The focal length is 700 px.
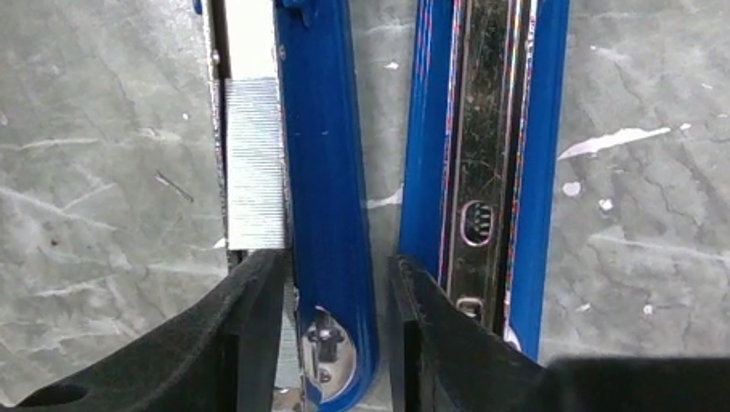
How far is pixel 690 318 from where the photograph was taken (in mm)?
171

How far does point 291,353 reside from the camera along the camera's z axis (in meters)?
0.160

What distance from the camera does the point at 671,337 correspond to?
173 mm

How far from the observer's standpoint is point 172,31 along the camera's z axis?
0.173m

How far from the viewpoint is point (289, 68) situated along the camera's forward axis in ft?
0.501

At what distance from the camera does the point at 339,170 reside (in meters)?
0.165

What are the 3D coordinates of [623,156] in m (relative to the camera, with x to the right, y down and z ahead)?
(0.061, -0.012, 0.164)

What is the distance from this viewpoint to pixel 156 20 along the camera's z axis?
17.3cm

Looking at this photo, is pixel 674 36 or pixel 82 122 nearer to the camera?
pixel 674 36

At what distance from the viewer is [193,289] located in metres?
0.191

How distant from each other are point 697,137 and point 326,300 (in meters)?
0.095

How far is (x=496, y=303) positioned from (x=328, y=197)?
0.046 metres

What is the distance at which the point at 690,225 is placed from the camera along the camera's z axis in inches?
6.51

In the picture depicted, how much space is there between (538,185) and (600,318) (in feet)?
0.137

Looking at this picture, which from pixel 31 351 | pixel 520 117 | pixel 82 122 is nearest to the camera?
pixel 520 117

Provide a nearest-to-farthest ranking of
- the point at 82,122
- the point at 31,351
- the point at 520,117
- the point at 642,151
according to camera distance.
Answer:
the point at 520,117
the point at 642,151
the point at 82,122
the point at 31,351

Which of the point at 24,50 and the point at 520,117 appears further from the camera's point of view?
the point at 24,50

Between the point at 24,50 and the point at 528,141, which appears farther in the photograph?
the point at 24,50

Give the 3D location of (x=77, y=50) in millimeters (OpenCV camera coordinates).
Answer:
(-74, -40, 178)

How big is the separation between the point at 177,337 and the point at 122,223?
10.2 centimetres

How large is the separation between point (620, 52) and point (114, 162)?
130mm

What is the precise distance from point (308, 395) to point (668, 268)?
0.092 metres

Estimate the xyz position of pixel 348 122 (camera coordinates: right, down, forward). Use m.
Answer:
(-0.004, -0.020, 0.164)
